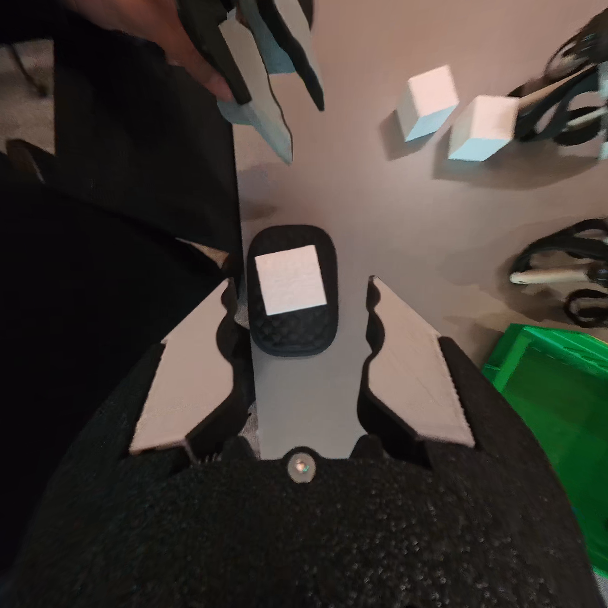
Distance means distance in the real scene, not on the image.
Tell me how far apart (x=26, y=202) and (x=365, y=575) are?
244mm

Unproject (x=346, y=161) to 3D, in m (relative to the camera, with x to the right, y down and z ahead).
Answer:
(0.061, -0.204, 0.364)

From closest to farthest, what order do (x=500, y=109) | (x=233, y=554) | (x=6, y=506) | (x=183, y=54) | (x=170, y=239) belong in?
(x=233, y=554)
(x=6, y=506)
(x=183, y=54)
(x=170, y=239)
(x=500, y=109)

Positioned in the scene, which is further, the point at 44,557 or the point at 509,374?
the point at 509,374

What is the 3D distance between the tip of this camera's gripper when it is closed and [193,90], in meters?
0.309

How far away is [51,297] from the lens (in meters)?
0.159

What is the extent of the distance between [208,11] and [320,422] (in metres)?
0.425

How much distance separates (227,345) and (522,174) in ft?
1.526

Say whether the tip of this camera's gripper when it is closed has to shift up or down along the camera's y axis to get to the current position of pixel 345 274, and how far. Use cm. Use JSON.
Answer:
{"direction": "up", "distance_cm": 2.9}

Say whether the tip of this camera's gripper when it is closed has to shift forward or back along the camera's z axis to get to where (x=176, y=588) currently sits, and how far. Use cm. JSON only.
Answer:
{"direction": "back", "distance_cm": 11.5}

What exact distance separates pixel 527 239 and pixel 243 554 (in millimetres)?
472

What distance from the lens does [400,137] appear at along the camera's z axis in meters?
0.360

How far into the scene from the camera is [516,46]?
1.144ft

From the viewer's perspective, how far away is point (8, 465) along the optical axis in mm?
134

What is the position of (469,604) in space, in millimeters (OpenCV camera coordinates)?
(24, 43, 36)

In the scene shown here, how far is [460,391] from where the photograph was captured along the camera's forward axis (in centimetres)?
7.2

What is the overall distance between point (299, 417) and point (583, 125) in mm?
523

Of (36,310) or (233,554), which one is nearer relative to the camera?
(233,554)

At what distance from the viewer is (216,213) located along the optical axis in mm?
341

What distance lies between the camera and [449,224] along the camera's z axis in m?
0.362

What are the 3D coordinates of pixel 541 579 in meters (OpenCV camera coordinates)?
(0.038, 0.044, 0.041)

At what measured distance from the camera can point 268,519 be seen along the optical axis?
4.5cm

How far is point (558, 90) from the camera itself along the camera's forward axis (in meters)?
0.292

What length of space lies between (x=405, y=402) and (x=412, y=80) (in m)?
0.395

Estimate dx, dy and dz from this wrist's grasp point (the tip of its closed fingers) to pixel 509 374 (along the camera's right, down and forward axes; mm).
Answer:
(253, 101, 161)

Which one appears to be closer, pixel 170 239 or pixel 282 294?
pixel 282 294

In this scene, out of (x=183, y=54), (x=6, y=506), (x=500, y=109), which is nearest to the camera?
(x=6, y=506)
